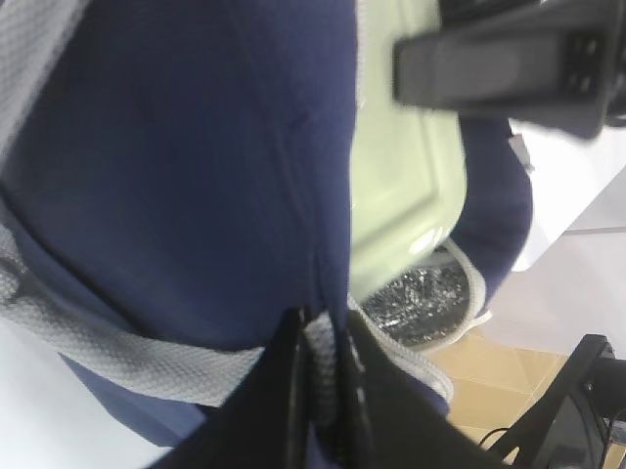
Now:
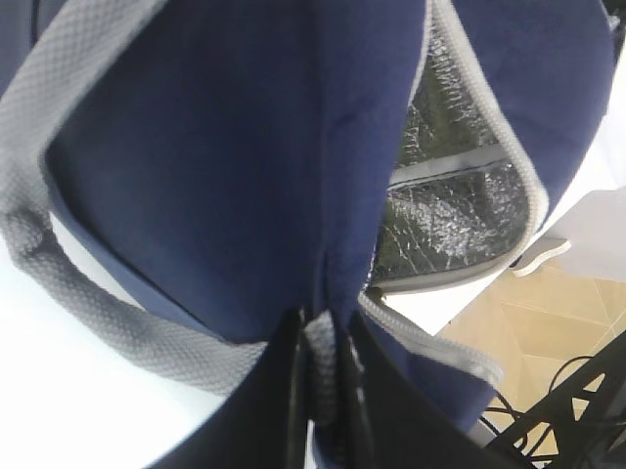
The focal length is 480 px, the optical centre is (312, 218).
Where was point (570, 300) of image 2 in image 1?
[493, 368]
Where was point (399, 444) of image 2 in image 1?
on the gripper
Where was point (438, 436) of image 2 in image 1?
on the gripper
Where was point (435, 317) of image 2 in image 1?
hidden
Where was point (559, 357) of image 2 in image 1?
[484, 425]
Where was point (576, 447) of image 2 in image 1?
out of view
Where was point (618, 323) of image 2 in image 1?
[537, 392]
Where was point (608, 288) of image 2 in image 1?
[527, 357]
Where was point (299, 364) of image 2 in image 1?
on the gripper
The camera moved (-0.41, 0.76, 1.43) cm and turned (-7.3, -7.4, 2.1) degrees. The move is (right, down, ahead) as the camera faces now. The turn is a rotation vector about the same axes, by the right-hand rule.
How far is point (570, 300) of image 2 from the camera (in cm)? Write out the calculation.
Match in image 1: (493, 368)
Lens distortion: small
With the camera's turn undone = (493, 368) rotated by (7.3, 7.4, -2.1) degrees = (565, 302)
Parallax in x = 565 - 570 = -5 px, too small to triangulate
Estimated depth ≈ 149.9 cm
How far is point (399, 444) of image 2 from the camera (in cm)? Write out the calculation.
Match in image 1: it moves with the camera, so can't triangulate
Estimated depth ≈ 6.7 cm
